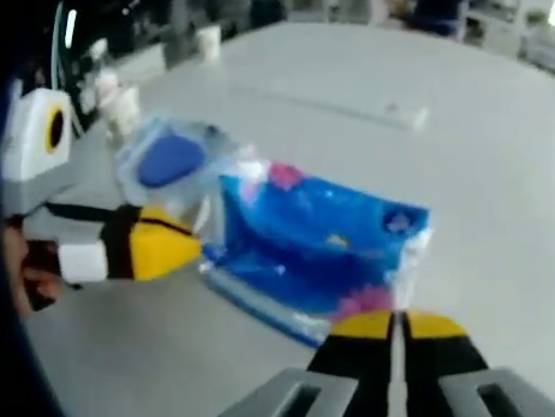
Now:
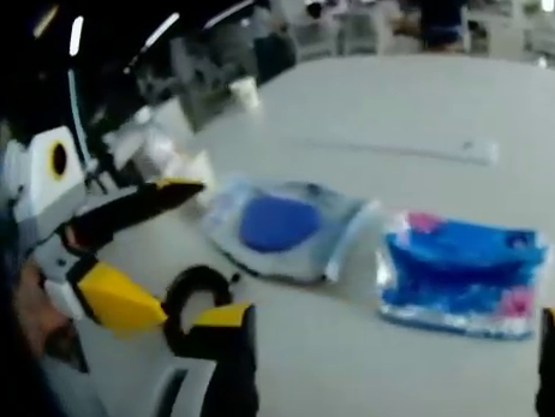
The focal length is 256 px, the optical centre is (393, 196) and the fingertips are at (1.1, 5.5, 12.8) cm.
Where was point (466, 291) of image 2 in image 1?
[306, 276]
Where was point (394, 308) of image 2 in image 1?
[214, 269]
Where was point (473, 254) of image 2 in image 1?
[329, 227]
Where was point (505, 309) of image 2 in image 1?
[347, 312]
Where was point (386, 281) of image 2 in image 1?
[215, 234]
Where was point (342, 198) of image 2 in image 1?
[226, 141]
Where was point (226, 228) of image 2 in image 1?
[130, 162]
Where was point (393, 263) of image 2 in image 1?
[223, 214]
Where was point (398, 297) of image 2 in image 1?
[222, 257]
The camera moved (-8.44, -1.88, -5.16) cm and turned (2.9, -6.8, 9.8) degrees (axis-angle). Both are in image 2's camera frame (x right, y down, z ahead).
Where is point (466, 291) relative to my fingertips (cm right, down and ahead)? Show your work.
In image 1: (306, 276)
Lens distortion: too large to triangulate
Depth ≈ 18.9 cm
Right of the camera ≈ 5.9 cm
Down from the camera ≈ 7.6 cm
From the fingertips = (right, down, depth) - fingertips = (5.9, 7.6, 18.9) - (1.1, 5.5, 12.8) = (4.8, 2.1, 6.1) cm
Would closing now pinch that exact spot? no
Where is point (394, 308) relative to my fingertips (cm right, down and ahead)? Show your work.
In image 1: (214, 269)
Lens distortion: too large to triangulate
Depth ≈ 18.7 cm
Right of the camera ≈ 0.1 cm
Down from the camera ≈ 8.8 cm
From the fingertips = (right, down, depth) - fingertips = (0.1, 8.8, 18.7) - (1.1, 5.5, 12.8) = (-1.0, 3.3, 5.9) cm
Would closing now pinch that exact spot? no
